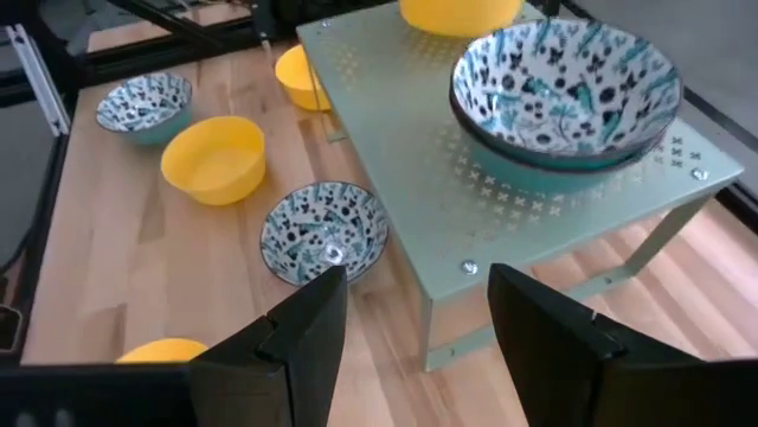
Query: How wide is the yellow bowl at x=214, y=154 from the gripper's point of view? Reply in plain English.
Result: About 4.7 in.
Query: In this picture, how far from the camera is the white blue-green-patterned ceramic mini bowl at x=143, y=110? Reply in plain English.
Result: 21.3 in or so.
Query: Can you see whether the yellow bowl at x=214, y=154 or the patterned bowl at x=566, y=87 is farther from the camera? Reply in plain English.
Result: My answer is the yellow bowl.
